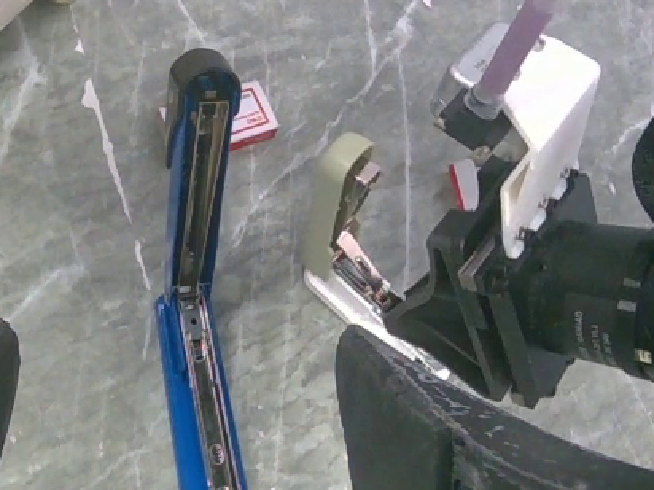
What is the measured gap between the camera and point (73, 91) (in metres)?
0.416

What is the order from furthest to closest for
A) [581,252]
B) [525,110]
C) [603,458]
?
[581,252], [525,110], [603,458]

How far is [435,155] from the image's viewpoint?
0.489m

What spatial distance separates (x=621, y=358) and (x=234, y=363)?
0.200 metres

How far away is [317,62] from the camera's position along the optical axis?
1.583 ft

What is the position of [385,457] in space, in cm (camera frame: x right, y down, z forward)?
(0.9, 3.4, 11.2)

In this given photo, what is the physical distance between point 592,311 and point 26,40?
357mm

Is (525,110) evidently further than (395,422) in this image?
Yes

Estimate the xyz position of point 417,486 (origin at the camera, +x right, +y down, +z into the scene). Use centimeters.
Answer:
(1.2, 3.3, 9.7)

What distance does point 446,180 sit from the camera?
485 mm

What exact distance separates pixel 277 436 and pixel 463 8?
0.347 metres

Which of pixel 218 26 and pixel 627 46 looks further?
pixel 627 46

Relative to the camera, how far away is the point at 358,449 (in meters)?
0.129

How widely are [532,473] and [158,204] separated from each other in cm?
36.0

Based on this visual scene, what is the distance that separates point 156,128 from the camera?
42.7 centimetres

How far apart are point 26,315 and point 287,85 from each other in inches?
9.02

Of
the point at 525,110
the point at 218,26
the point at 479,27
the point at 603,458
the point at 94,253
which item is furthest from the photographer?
the point at 479,27

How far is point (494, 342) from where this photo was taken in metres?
0.304

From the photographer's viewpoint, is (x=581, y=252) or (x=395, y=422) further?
(x=581, y=252)

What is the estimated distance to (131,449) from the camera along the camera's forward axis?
0.360m

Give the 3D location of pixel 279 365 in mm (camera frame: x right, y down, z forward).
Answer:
(-29, 70, 404)

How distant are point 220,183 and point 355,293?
12.2 cm

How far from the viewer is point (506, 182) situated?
26.9cm
